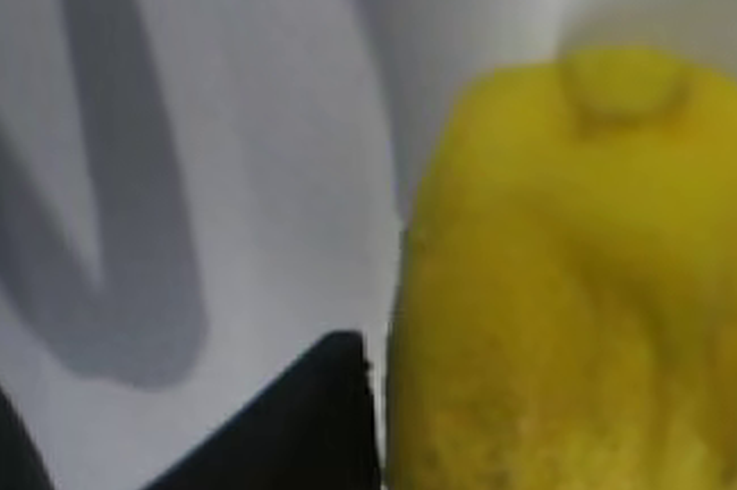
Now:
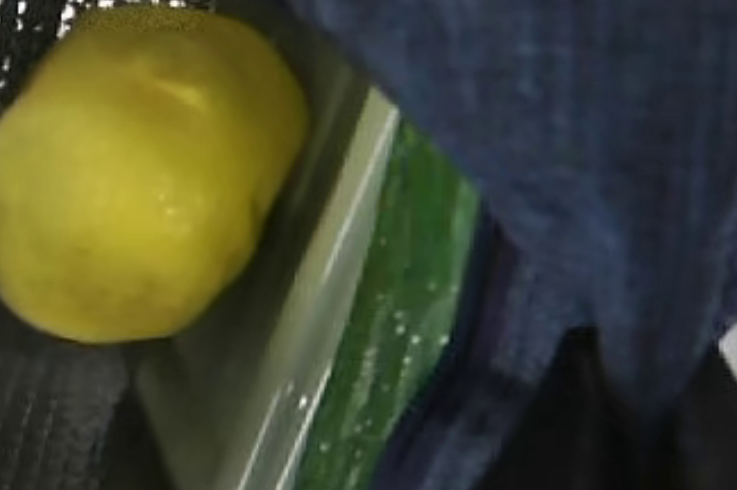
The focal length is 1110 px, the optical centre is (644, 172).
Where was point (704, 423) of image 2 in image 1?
on the gripper
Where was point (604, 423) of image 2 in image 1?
on the gripper
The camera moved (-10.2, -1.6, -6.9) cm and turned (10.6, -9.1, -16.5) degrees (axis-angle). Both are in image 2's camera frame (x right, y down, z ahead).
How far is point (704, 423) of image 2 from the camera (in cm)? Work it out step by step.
Match in image 1: it moves with the camera, so can't triangulate
Depth by eye ≈ 9.5 cm
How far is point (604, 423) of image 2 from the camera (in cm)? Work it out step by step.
Match in image 1: it moves with the camera, so can't triangulate
Depth by eye ≈ 9.6 cm
